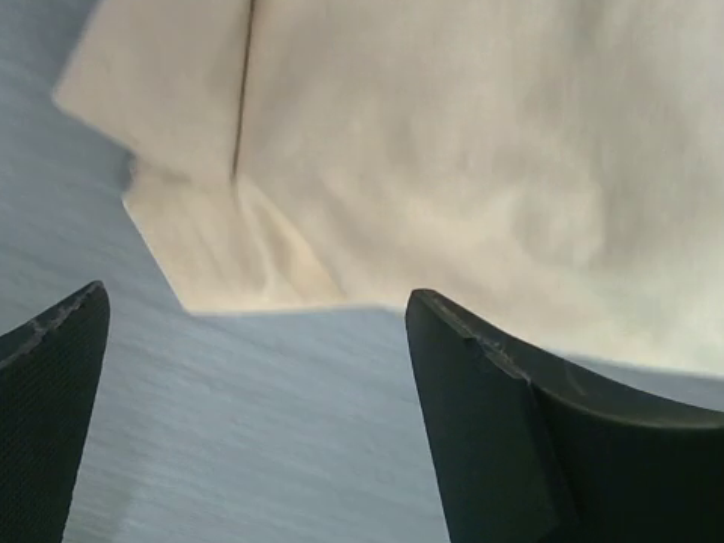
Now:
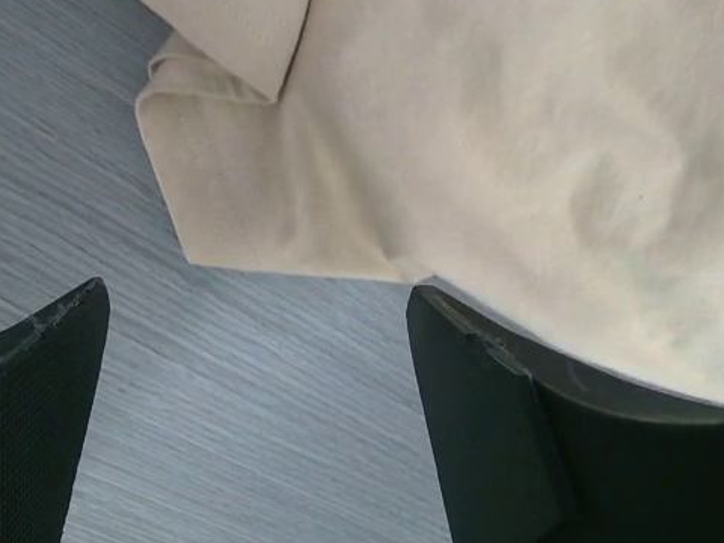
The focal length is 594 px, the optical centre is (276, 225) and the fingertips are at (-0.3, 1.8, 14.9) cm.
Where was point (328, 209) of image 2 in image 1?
[291, 259]
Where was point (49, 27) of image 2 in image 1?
[55, 155]
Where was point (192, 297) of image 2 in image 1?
[201, 333]
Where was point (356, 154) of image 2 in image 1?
[304, 217]
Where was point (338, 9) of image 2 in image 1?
[262, 110]
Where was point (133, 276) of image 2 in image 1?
[149, 321]
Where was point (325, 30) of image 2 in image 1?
[254, 129]
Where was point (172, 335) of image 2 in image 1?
[192, 363]
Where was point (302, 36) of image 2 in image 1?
[240, 135]
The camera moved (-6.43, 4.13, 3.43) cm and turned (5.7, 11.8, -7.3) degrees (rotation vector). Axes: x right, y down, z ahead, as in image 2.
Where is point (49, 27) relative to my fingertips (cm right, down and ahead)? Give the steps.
Match in image 1: (55, 155)
Lens distortion: small
Corrected for the turn = (55, 155) rotated by (-5.7, -11.8, 7.3) degrees = (-86, 172)
Shift in y = 172 - 27 = 145 px
Pixels from centre = 172 - 225 = -53 px
Depth = (focal length * move down - pixels from centre * move ahead) / shift = (594 * 4.13 - (-53) * 3.43) / 145 = (2453.22 - (-181.79)) / 145 = 2635.01 / 145 = 18.2 cm
Right of the camera = (x - centre x) * depth / focal length = (49 - 276) * 18.2 / 594 = -7.0 cm
Down from the camera = (y - centre y) * depth / focal length = (27 - 225) * 18.2 / 594 = -6.1 cm
Offset = (right, down, depth) - fingertips = (-7.0, -6.1, 18.2) - (-0.3, 1.8, 14.9) = (-6.7, -7.9, 3.3) cm
Is that point where the fingertips would close? no
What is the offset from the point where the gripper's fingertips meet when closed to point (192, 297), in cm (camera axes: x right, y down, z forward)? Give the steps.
Match in image 1: (201, 333)
Lens distortion: small
Corrected for the turn = (201, 333) rotated by (-5.7, -11.8, 7.3) degrees = (50, 383)
Shift in x = 50 - 192 = -142 px
Pixels from centre = 50 - 276 = -226 px
Depth = (focal length * move right - pixels from centre * move ahead) / shift = (594 * (-6.43) - (-226) * 3.43) / (-142) = (-3819.42 - (-775.18)) / (-142) = -3044.24 / (-142) = 21.4 cm
Right of the camera = (x - centre x) * depth / focal length = (192 - 276) * 21.4 / 594 = -3.0 cm
Down from the camera = (y - centre y) * depth / focal length = (297 - 225) * 21.4 / 594 = 2.6 cm
Offset = (right, down, depth) - fingertips = (-3.0, 2.6, 21.4) - (-0.3, 1.8, 14.9) = (-2.7, 0.8, 6.5) cm
Is that point where the fingertips would close? no
